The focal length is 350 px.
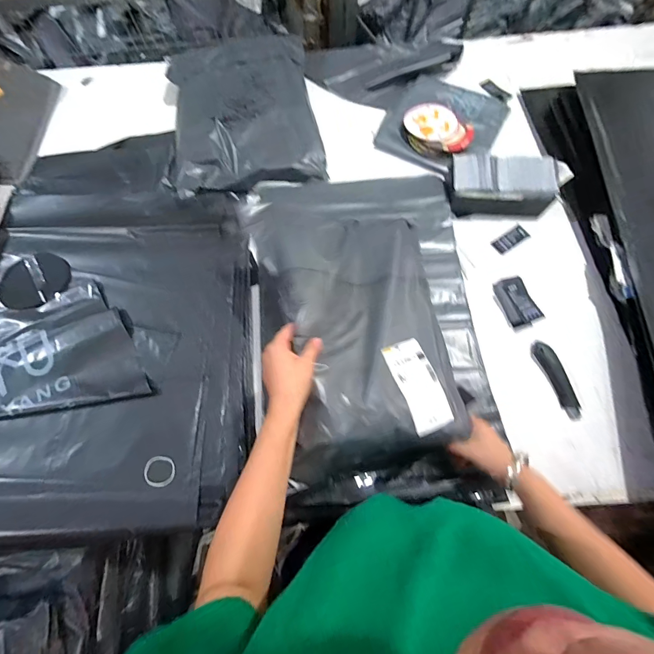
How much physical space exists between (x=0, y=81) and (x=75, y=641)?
4.301ft

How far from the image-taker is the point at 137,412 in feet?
2.147

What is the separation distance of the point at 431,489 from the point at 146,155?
0.955m

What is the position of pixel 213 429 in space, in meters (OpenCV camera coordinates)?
(-0.215, 0.190, 0.654)

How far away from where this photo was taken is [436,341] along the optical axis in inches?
23.26

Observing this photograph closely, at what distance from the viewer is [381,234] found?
2.211ft

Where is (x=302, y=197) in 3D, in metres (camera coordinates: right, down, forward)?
(-0.060, -0.303, 0.797)

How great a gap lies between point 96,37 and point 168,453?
1802mm

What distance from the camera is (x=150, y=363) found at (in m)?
0.687

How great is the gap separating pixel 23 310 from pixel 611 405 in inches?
46.59

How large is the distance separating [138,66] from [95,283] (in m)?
0.689

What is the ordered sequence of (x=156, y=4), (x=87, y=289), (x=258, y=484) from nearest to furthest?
(x=258, y=484) < (x=87, y=289) < (x=156, y=4)

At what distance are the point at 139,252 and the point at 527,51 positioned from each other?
3.747 ft

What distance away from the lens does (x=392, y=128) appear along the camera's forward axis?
2.865ft

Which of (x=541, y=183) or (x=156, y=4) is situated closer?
(x=541, y=183)

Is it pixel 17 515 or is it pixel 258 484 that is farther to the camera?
pixel 17 515

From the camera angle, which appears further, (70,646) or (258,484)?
(70,646)

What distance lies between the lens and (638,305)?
667mm

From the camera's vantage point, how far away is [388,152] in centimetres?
85.9

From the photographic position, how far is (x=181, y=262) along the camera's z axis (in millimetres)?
758

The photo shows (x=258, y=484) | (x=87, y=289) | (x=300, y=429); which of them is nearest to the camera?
(x=258, y=484)

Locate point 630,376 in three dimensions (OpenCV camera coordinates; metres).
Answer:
(0.542, 0.086, 0.664)

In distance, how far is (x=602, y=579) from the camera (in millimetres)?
434
